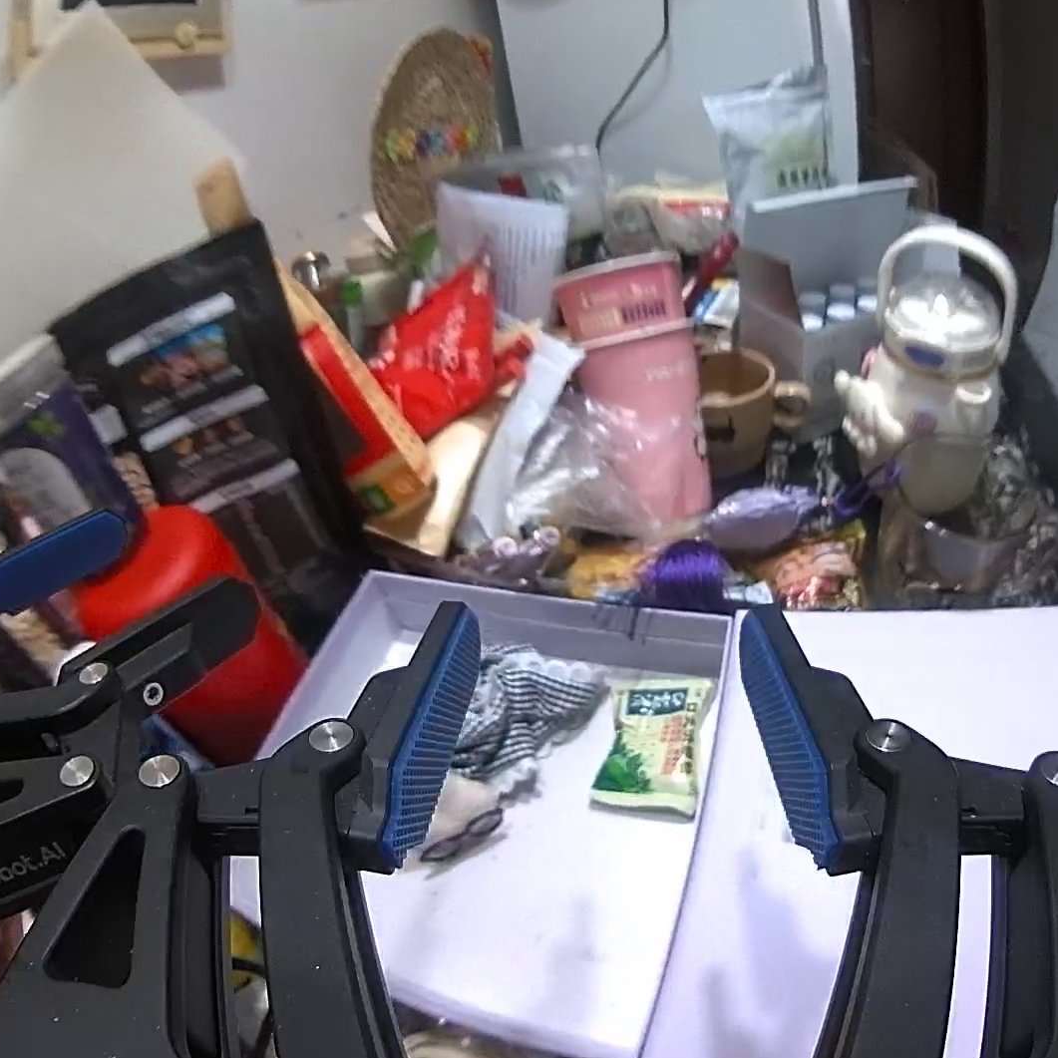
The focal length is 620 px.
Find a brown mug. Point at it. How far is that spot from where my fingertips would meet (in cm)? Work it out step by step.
Where the fingertips would meet: pixel (614, 621), depth ≈ 12.9 cm
Brown mug: pixel (747, 400), depth ≈ 42.6 cm
Forward = object depth - fingertip depth = 42.6 - 12.9 = 29.7 cm
Right of the fingertips ≈ 9.6 cm
Down from the fingertips ≈ -7.3 cm
Total distance = sqrt(forward^2 + right^2 + down^2) = sqrt(29.7^2 + 9.6^2 + (-7.3)^2) = 32.1 cm
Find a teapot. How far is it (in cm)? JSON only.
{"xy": [929, 382], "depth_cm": 34.2}
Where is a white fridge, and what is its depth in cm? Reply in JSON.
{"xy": [580, 36], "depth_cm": 73.7}
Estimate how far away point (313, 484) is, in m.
0.338
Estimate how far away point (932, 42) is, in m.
2.534
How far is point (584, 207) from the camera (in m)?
0.458
